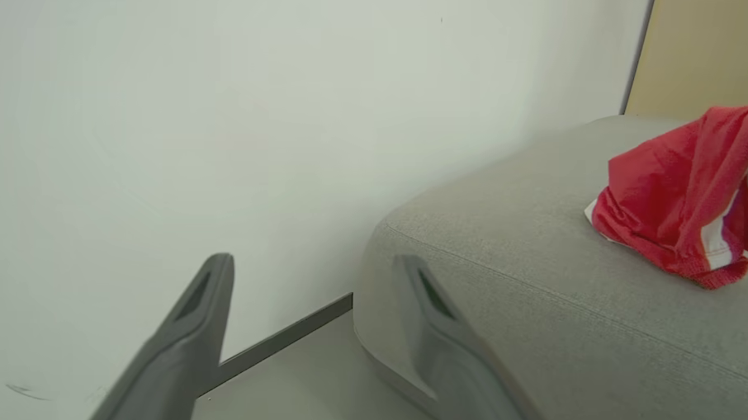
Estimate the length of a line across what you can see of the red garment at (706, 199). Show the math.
Actual size ≈ 16.1 cm
Endpoints: (675, 129), (742, 276)
Apparent size = √((742 − 675)² + (276 − 129)²) = 162 px
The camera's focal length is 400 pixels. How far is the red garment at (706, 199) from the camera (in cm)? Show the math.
Distance from the camera = focal length × actual size / apparent size = 400 × 16.1 / 162 = 39.8 cm
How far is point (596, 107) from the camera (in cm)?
141.1
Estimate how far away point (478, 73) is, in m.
0.941
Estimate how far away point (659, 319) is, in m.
0.379
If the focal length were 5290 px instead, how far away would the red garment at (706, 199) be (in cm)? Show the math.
Distance from the camera = focal length × actual size / apparent size = 5290 × 16.1 / 162 = 525.7 cm
